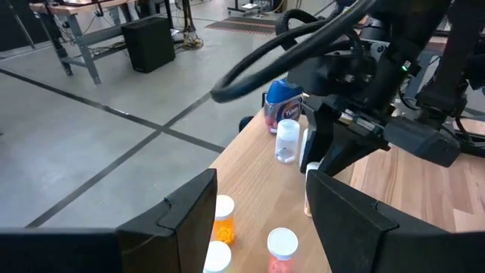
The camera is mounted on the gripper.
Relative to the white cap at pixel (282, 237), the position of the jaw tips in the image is higher.
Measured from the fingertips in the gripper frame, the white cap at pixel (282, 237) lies 0.9 in right, 3.9 in down and 2.9 in forward.
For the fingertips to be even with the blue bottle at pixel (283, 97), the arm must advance 11.7 in.
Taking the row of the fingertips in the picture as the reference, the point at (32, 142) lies above it.
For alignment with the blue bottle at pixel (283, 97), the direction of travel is right.
